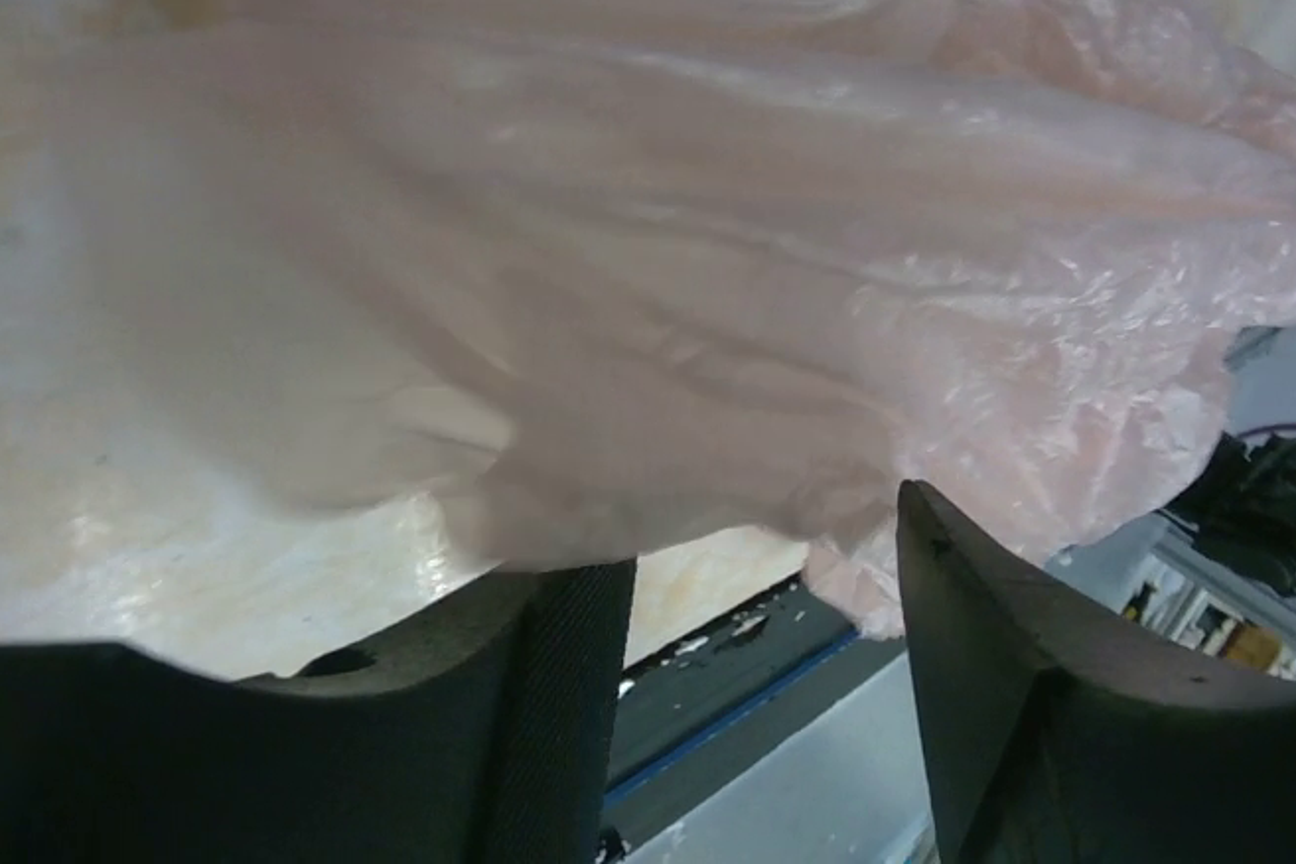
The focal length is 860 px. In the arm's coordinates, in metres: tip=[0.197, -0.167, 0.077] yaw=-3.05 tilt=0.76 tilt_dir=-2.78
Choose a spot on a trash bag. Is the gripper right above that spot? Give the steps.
Trash bag: pixel (640, 231)
Going straight down, the gripper lands at: (617, 380)
Error right in the picture ≈ 0.011 m
Error up in the picture ≈ 0.029 m
Picture right, in the arm's axes = (cos(yaw), sin(yaw)) = (cos(-3.05), sin(-3.05)) = (-0.996, -0.091)
Picture up, in the arm's axes = (-sin(yaw), cos(yaw)) = (0.091, -0.996)
Move = error right * picture right + error up * picture up = 0.011 * (-0.996, -0.091) + 0.029 * (0.091, -0.996) = (-0.008, -0.030) m
Goal = tip + move = (0.197, -0.167) + (-0.008, -0.030) = (0.189, -0.197) m
Length of the move = sqrt((-0.008)^2 + (-0.030)^2) = 0.031 m
Lined up (within 0.02 m)? 0.031 >= 0.02, so no
